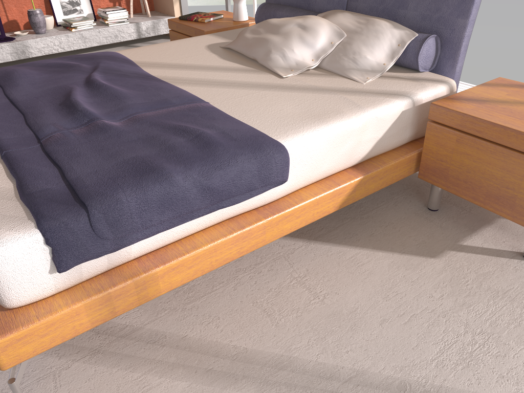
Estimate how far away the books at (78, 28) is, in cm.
510.6
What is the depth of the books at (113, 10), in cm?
522.5
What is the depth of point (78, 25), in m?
5.074
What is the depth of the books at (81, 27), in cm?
510.6
